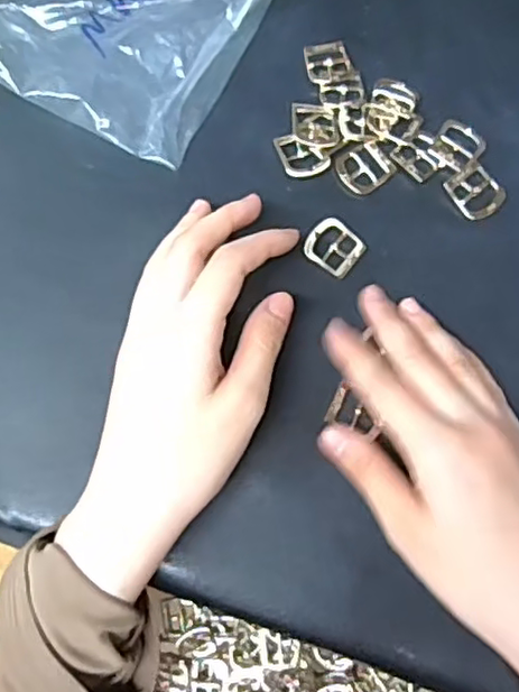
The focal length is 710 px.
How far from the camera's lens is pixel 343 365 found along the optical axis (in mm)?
336

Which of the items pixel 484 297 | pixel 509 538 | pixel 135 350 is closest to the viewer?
pixel 509 538

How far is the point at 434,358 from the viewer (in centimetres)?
33.0

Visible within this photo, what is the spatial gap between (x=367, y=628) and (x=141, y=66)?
0.999 ft

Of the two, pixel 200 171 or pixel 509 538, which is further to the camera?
pixel 200 171

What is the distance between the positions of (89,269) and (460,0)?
0.263 m

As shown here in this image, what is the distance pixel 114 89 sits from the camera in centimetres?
37.3

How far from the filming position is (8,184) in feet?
1.217

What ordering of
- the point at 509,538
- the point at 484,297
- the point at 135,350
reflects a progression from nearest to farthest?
the point at 509,538
the point at 135,350
the point at 484,297

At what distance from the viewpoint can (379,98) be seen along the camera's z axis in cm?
38.3

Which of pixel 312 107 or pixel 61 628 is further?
pixel 312 107

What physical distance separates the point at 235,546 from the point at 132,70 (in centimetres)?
25.3

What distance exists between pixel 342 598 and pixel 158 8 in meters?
0.320

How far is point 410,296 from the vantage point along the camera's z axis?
1.170 ft

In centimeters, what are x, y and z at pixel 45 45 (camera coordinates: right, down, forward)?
(-11.5, -16.2, 37.1)

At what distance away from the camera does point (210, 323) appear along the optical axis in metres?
0.299

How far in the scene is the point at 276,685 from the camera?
0.459 m

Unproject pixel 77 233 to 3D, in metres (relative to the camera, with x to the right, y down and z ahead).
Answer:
(-0.095, -0.059, 0.364)

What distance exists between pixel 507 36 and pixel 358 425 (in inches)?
9.40

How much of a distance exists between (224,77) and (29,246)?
0.468 feet

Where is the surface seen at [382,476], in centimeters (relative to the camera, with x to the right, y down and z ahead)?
(5.4, 5.7, 31.6)

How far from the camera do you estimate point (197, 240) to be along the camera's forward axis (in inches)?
12.61
